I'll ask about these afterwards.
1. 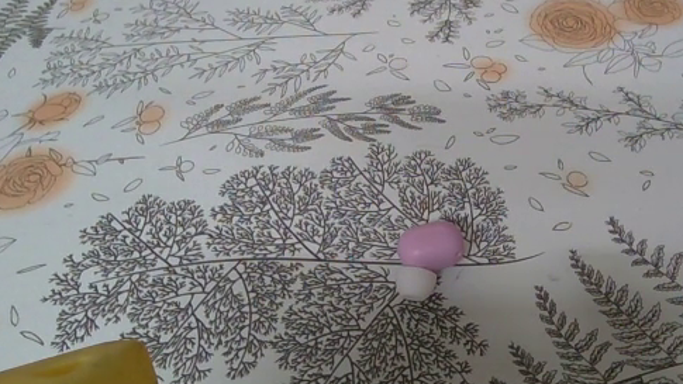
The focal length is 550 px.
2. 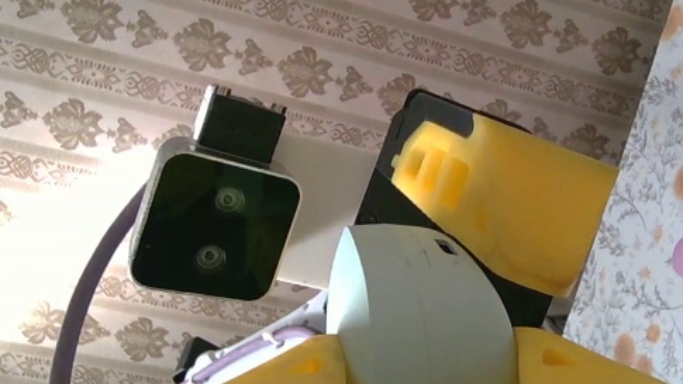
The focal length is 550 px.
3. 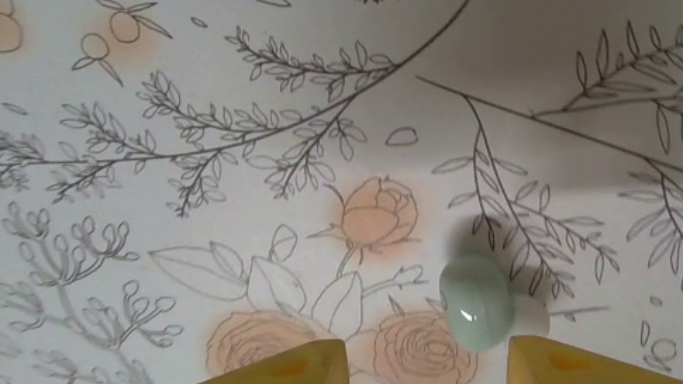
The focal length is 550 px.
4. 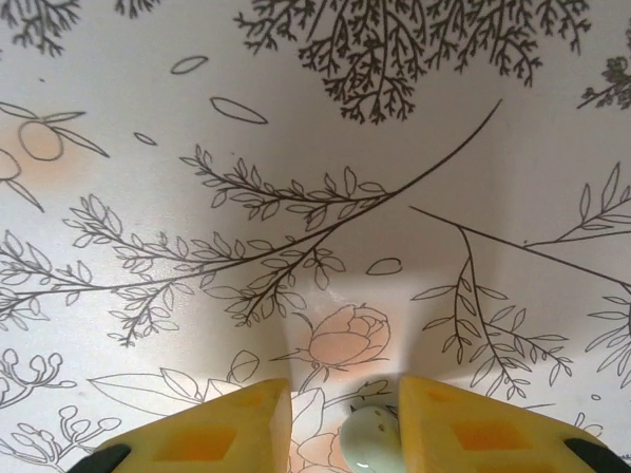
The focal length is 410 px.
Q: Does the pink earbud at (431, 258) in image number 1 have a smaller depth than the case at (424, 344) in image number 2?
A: No
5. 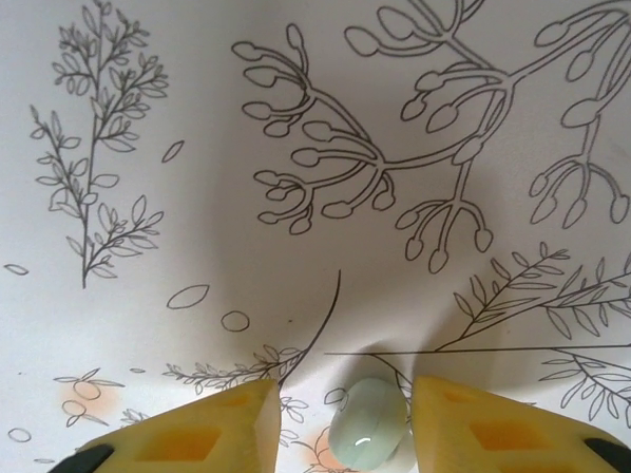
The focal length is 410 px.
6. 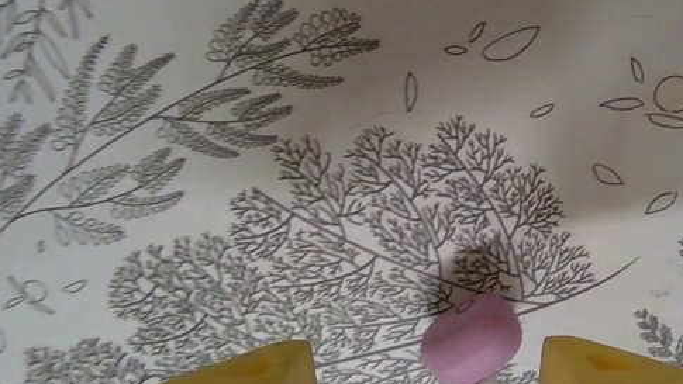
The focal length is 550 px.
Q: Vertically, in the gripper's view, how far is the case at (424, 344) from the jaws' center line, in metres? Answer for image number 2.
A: Up 0.013 metres
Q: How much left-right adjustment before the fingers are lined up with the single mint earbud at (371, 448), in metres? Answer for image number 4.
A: Right 0.006 metres
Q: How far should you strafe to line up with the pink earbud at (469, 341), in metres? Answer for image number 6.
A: Right 0.008 metres
